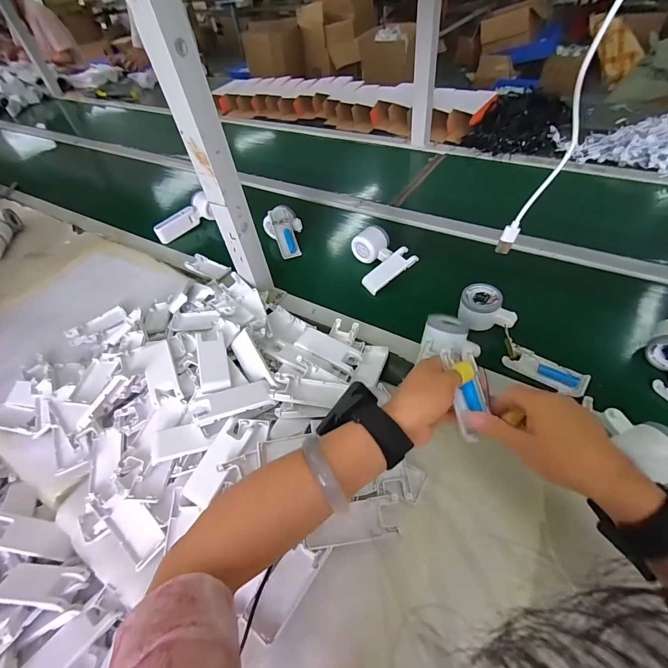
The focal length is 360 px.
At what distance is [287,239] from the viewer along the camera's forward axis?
2.417 ft

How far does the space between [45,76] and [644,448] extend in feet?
8.524

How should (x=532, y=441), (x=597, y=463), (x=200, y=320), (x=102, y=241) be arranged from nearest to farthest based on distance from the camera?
(x=597, y=463) → (x=532, y=441) → (x=200, y=320) → (x=102, y=241)

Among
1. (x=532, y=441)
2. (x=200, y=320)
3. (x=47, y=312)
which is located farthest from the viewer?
(x=47, y=312)

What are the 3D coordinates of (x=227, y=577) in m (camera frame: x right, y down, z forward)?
(-0.088, 0.201, 0.296)

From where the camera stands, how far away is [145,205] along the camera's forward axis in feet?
7.338

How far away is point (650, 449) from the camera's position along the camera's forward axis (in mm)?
382

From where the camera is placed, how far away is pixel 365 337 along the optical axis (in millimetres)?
561

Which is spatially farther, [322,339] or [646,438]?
[322,339]

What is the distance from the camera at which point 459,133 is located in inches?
38.72

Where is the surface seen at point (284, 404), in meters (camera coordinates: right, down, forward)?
(-0.066, 0.094, 0.476)

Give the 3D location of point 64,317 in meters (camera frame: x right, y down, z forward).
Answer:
(-0.563, -0.034, 0.750)

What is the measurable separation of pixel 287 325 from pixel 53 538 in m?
0.401

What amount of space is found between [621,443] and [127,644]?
1.594ft

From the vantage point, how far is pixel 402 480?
406mm

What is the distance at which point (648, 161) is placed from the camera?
2.573 feet

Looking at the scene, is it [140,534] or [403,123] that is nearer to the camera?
[140,534]

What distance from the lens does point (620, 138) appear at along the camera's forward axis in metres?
0.821

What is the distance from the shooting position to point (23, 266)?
2.734 feet

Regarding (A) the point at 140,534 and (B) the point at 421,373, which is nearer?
(B) the point at 421,373

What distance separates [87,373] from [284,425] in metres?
0.301

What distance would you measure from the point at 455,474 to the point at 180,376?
378mm

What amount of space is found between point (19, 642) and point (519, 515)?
1.771 ft
